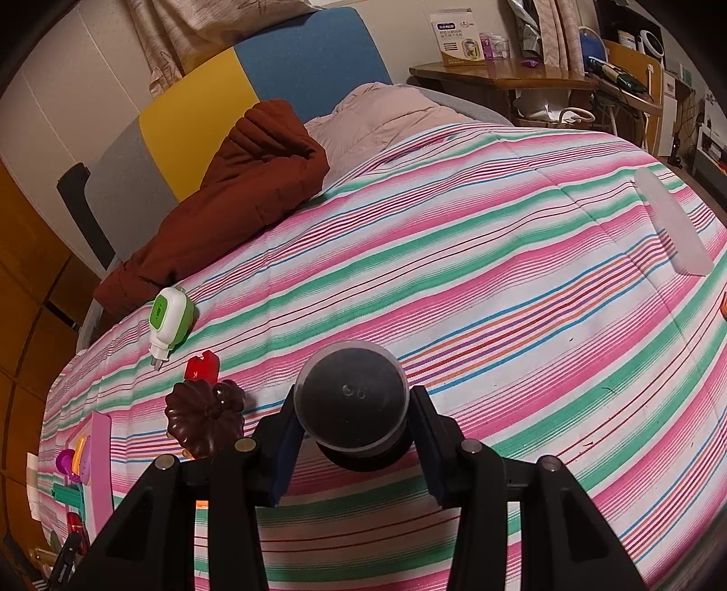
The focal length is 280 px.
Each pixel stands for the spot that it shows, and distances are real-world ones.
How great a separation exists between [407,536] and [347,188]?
351mm

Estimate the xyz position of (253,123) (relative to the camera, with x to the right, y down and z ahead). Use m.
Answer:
(-0.170, -0.318, 0.354)

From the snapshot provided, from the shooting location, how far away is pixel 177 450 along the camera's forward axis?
194 millimetres

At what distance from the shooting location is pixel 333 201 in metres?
0.315

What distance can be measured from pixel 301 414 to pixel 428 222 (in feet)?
0.707

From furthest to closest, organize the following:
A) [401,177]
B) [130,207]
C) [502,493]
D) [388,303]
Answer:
[130,207], [401,177], [388,303], [502,493]

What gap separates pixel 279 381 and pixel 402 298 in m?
0.115

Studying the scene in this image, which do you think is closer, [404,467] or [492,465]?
[492,465]

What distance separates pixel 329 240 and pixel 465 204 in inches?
5.67

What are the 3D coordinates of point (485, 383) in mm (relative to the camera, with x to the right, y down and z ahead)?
(80, 41, 157)

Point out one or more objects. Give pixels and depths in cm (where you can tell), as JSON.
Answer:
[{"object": "translucent lid", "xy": [673, 222]}, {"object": "clear lid", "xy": [349, 395]}, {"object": "brown jacket", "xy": [236, 191], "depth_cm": 29.9}, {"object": "red clip", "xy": [201, 366], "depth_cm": 22.4}]

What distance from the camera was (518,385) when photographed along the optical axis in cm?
14.8

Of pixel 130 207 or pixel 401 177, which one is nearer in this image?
pixel 401 177

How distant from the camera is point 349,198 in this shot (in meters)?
0.309

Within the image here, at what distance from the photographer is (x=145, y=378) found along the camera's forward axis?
262 millimetres

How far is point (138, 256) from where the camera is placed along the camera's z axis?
37.8 centimetres

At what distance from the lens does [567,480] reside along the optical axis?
5.3 cm

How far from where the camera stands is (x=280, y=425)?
88mm
